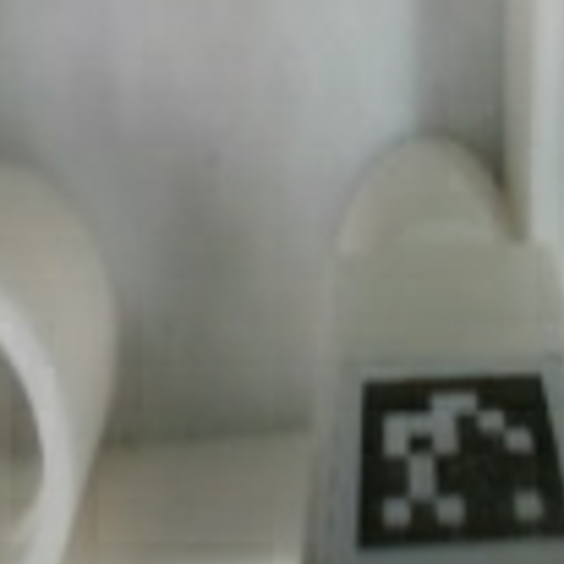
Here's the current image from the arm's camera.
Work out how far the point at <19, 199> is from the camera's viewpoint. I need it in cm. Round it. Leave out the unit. 14
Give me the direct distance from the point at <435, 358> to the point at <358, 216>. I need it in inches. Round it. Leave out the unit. 2
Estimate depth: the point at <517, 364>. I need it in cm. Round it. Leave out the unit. 9
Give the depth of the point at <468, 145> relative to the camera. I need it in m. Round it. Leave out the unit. 0.14
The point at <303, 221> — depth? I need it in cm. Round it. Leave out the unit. 15
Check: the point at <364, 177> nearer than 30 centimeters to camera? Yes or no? yes
